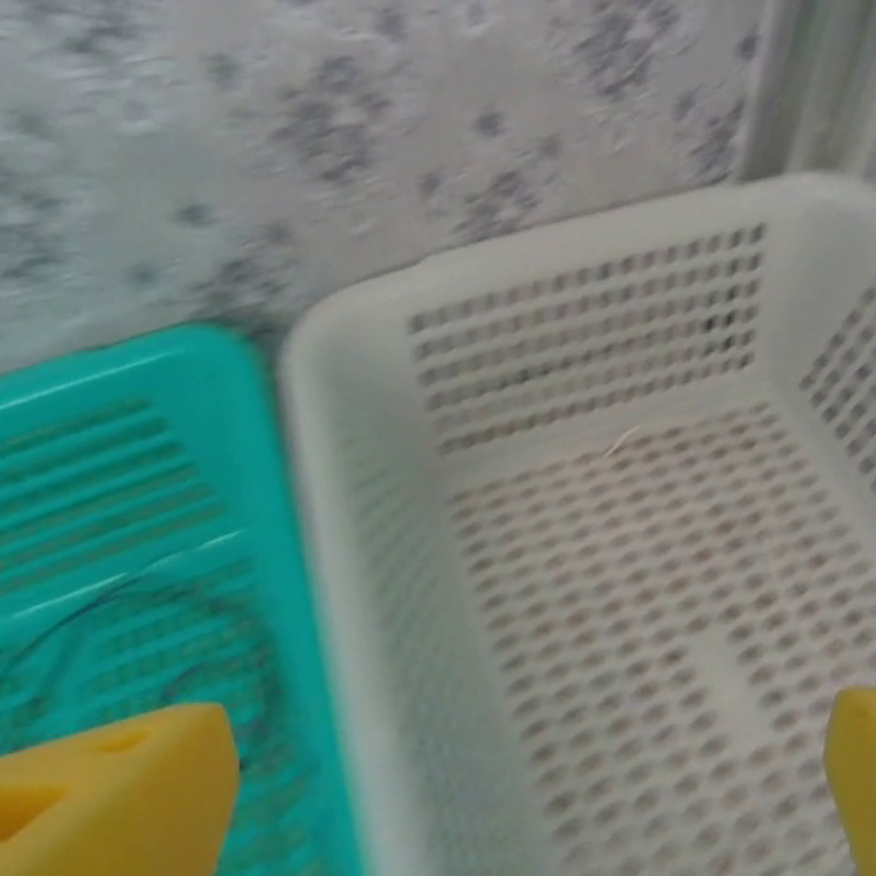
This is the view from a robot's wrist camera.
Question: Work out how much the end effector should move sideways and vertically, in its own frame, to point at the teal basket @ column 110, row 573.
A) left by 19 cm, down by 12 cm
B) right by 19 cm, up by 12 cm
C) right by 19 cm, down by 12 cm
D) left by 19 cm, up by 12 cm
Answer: A)

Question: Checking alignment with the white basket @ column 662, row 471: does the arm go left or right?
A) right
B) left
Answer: A)

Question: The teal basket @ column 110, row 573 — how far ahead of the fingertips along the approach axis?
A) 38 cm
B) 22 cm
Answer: B)

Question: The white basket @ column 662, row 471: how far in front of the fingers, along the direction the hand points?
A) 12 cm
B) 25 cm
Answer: B)

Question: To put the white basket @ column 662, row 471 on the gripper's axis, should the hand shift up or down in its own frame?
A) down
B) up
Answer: A)

